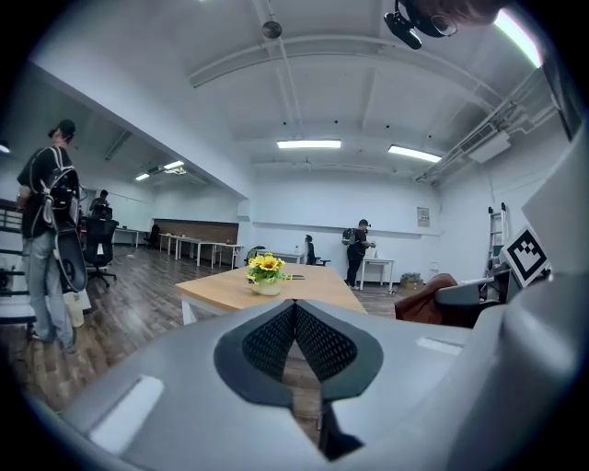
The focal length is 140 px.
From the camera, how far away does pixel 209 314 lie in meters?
1.320

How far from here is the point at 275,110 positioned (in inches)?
88.04

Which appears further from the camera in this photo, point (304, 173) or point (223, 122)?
point (304, 173)

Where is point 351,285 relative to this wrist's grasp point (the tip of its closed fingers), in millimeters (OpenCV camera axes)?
(1364, 1255, 2981)

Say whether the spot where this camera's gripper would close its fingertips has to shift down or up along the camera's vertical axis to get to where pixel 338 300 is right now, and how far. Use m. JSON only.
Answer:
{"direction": "down", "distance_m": 0.263}

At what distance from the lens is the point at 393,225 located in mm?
3336

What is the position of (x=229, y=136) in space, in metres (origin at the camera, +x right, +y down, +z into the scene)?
(-1.478, -2.180, 2.642)

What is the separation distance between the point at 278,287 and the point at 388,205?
4012 mm

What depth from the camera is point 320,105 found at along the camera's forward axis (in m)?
2.060

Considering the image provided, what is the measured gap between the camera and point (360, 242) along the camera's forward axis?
2868mm

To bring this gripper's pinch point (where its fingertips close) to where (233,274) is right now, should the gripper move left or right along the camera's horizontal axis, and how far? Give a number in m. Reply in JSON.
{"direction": "left", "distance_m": 0.403}

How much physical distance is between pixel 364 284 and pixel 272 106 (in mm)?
4674

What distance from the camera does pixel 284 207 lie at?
387.9 centimetres

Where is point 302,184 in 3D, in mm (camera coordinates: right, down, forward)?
(229, -1350, 3829)

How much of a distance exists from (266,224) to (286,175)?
156.7cm

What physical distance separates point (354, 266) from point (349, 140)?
2897mm

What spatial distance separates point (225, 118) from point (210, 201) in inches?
113.44

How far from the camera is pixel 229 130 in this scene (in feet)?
8.464

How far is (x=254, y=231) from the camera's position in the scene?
13.338ft

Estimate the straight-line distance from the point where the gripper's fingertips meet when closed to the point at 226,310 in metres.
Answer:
0.492

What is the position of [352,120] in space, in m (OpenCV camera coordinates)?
(1.181, -2.290, 2.264)

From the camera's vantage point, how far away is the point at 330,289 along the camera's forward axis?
74.2cm

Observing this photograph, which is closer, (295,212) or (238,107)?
(238,107)

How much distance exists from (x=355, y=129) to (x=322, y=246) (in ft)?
9.694

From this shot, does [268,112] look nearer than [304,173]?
Yes
